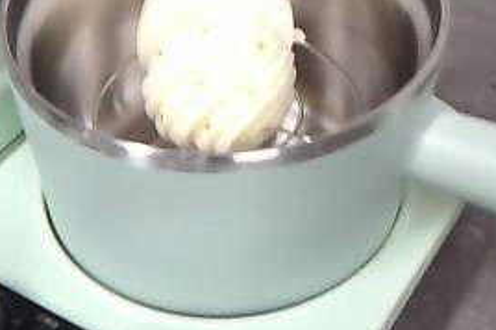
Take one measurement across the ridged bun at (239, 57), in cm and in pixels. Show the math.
Physical size: about 6.2 cm
Edges: (138, 42), (295, 66)
Size in pixels = sqrt((295 - 138)^2 + (66 - 42)^2) = 159 px
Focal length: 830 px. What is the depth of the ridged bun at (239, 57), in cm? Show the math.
Distance = focal length * physical size / size in pixels = 830 * 6.2 / 159 = 32.4 cm
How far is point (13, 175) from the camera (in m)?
0.373
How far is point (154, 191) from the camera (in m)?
0.270
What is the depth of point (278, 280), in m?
0.307
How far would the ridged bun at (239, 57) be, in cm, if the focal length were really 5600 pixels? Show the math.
Distance = focal length * physical size / size in pixels = 5600 * 6.2 / 159 = 218.4 cm
